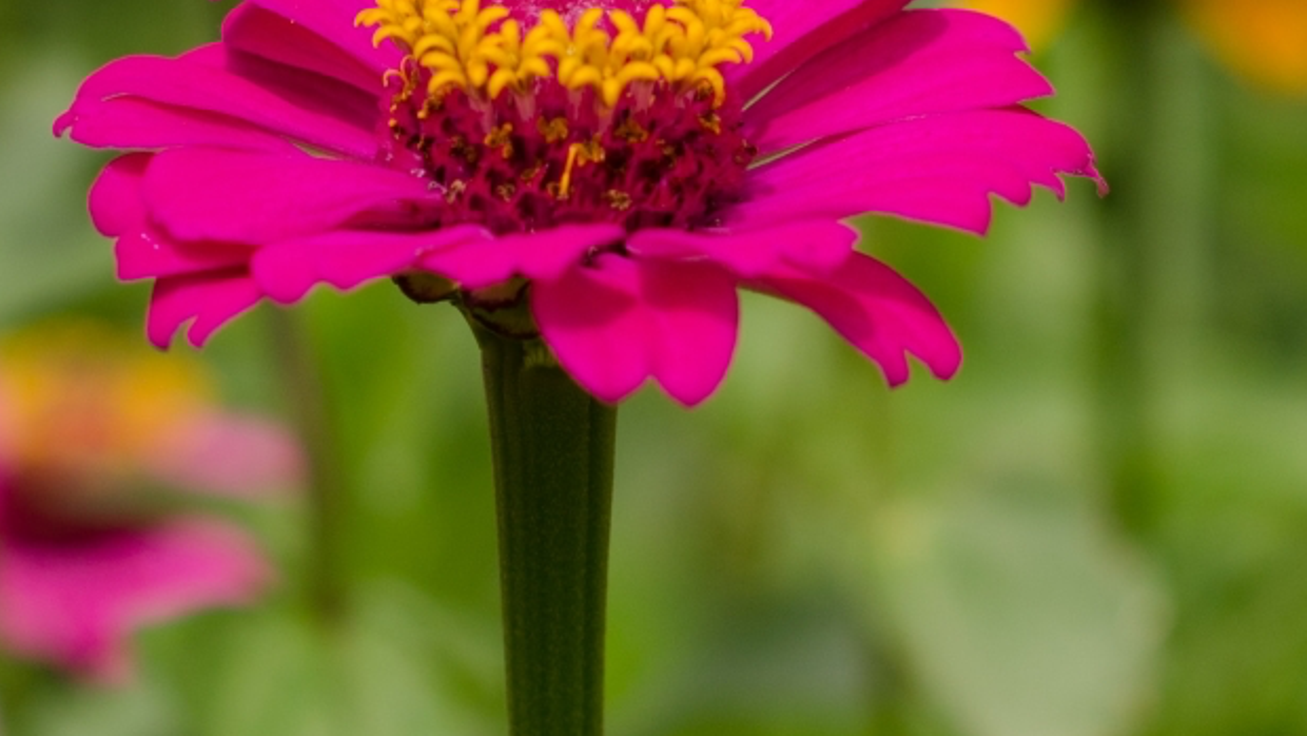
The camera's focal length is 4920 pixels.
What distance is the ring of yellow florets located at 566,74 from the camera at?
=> Estimated at 28.5 cm.
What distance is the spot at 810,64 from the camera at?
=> Estimated at 29.8 cm.
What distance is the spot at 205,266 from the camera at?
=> Estimated at 27.7 cm.
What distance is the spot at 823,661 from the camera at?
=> Estimated at 49.9 cm.
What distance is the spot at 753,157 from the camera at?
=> Estimated at 29.4 cm.
